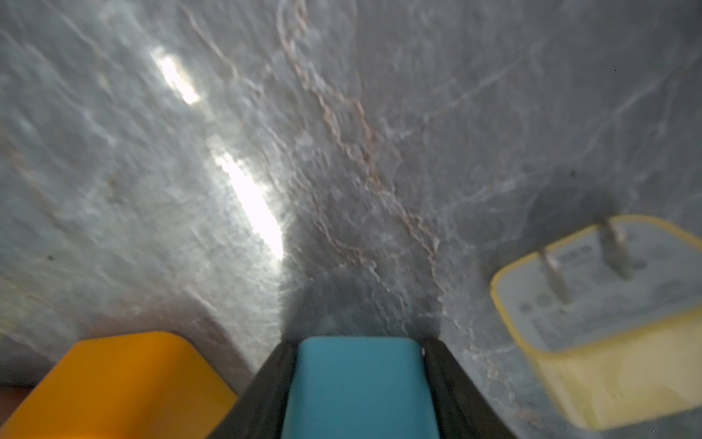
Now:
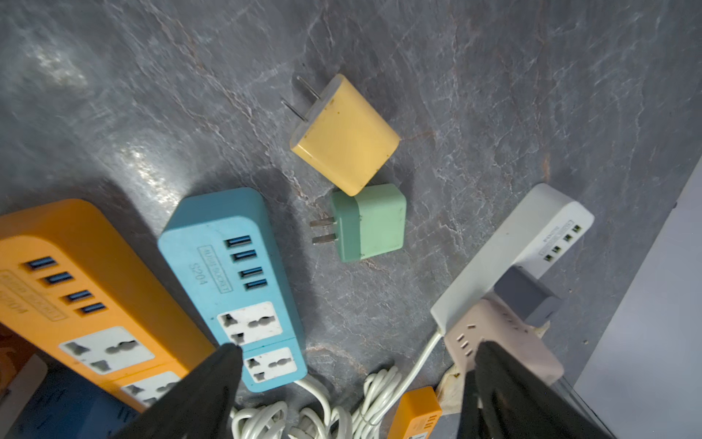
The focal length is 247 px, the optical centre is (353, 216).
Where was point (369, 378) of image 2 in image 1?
out of view
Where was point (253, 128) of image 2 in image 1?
[432, 266]
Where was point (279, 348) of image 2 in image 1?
out of view
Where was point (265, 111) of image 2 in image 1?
[463, 244]
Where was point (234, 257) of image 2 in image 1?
out of view
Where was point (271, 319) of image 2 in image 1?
out of view
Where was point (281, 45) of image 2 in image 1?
[544, 141]
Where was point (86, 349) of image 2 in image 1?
out of view
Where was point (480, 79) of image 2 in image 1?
out of view
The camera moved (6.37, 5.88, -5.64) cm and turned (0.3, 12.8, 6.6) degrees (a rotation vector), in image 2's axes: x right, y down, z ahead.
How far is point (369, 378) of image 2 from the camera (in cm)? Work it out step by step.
In image 1: out of view, so can't triangulate
Estimated depth ≈ 30.0 cm
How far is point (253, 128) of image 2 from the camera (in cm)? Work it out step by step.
In image 1: (432, 266)
Lens distortion: small
Corrected for the turn = (432, 266) rotated by (-0.3, -12.8, -6.6) degrees = (379, 259)
Shift in y = 259 - 128 = 131 px
Pixels from centre = 259 - 216 = 43 px
Depth = (focal length × move down - pixels from centre × move ahead) / shift = (247 × 5.88 - 43 × (-5.64)) / 131 = (1452.36 - (-242.52)) / 131 = 1694.88 / 131 = 12.9 cm
